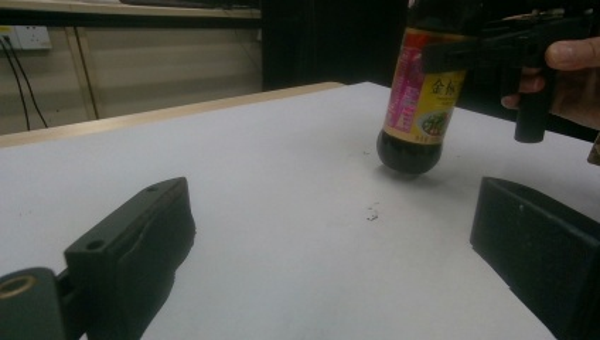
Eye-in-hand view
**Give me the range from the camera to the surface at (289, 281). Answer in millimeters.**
200

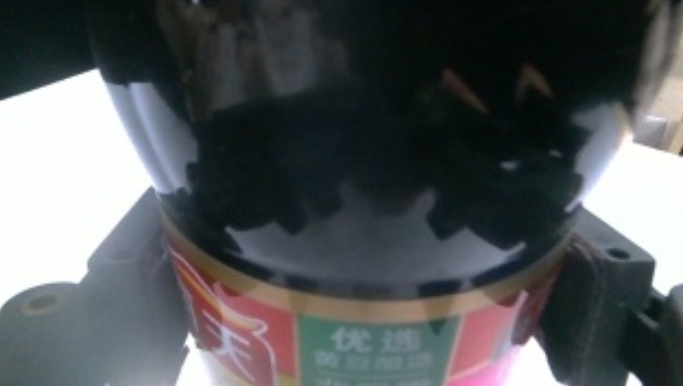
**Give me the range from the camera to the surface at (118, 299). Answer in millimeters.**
63

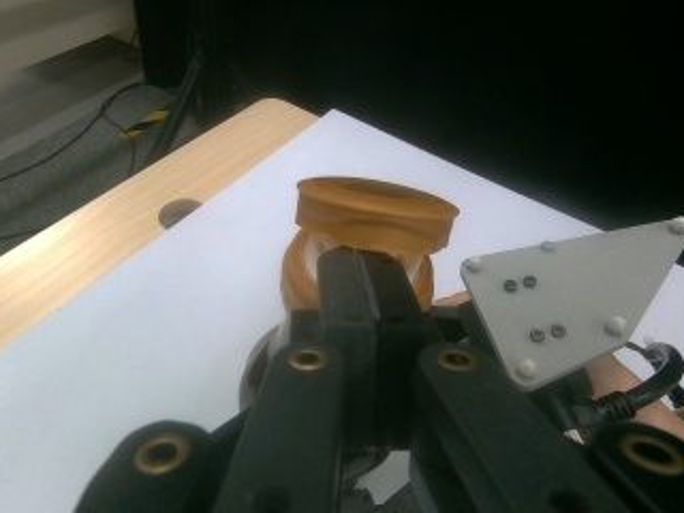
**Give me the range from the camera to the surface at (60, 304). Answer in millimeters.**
377

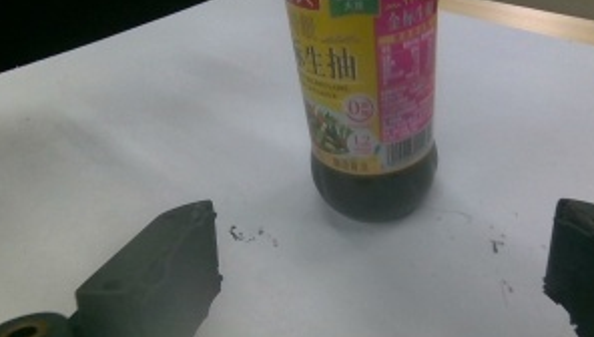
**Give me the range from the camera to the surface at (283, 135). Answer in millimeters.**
297

